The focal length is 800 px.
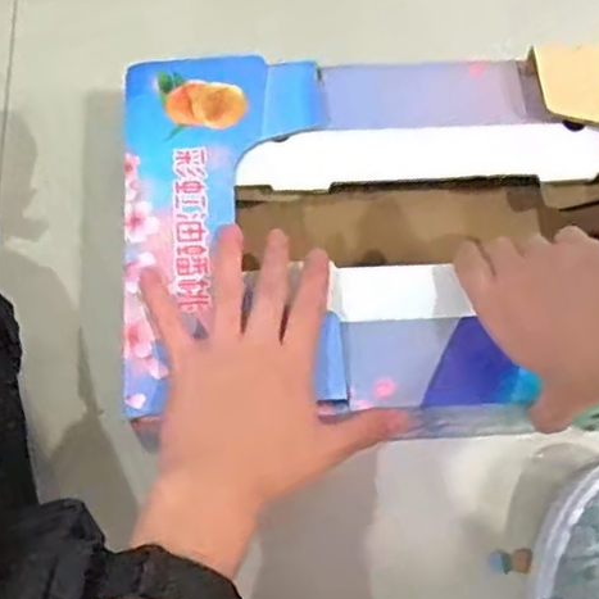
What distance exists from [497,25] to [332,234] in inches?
11.21

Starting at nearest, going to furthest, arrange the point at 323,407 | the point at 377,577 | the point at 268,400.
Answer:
1. the point at 268,400
2. the point at 323,407
3. the point at 377,577

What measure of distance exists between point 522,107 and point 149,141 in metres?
0.257

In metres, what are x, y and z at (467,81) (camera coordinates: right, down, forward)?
(0.116, -0.151, 0.569)

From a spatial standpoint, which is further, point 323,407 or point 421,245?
point 421,245

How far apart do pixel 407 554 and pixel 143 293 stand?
0.791ft

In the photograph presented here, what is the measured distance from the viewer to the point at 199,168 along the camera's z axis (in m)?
0.519

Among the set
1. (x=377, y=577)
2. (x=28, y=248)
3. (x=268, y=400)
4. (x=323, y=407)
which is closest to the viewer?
(x=268, y=400)

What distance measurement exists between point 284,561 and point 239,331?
0.171 m

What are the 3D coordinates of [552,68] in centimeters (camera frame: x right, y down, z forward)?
(16.9, -15.5, 55.3)

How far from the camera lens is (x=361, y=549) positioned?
1.715 ft

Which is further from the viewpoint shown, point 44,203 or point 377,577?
point 44,203

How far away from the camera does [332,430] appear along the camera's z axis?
1.431 feet

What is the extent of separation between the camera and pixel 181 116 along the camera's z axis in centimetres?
53.2

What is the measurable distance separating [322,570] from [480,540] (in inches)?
4.18

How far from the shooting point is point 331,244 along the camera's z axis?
59.3 cm

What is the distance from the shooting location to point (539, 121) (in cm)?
56.0

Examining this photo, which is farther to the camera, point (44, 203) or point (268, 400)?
point (44, 203)

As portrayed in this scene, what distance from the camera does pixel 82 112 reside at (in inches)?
25.26

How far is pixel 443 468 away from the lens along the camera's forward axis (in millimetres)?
541

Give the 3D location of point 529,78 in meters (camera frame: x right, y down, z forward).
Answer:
(0.157, -0.150, 0.561)

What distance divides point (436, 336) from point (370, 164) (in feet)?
0.437

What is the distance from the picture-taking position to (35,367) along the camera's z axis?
0.552 m
